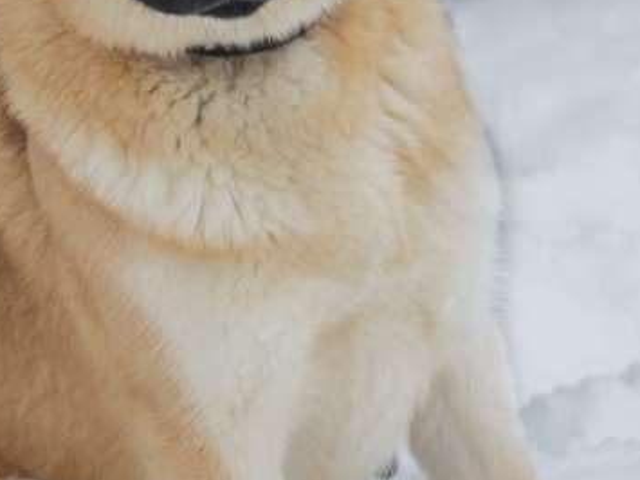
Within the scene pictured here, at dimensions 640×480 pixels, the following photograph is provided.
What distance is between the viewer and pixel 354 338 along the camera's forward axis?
2487mm

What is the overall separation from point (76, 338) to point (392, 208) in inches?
21.2

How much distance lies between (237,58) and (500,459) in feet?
2.57

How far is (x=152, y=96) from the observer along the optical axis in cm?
253

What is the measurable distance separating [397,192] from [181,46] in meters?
0.42

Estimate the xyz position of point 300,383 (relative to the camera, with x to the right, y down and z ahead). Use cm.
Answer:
(-3, 22, 247)

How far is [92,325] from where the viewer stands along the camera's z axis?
250 cm

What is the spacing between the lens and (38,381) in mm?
2599

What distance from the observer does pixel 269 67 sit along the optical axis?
2542 millimetres

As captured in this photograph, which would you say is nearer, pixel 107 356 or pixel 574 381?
pixel 107 356

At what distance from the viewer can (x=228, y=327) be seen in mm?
2389

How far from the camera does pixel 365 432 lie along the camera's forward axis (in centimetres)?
258

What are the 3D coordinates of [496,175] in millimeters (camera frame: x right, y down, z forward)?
(288, -105, 2664)

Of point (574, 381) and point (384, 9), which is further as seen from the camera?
point (574, 381)

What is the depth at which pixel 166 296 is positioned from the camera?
240 cm

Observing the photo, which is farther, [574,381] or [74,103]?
[574,381]

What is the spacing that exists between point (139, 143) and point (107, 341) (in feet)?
1.01

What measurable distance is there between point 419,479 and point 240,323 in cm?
90

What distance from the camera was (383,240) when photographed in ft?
7.99

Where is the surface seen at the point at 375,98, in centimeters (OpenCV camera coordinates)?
(9, -22, 254)

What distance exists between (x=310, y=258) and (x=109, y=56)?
0.48 meters
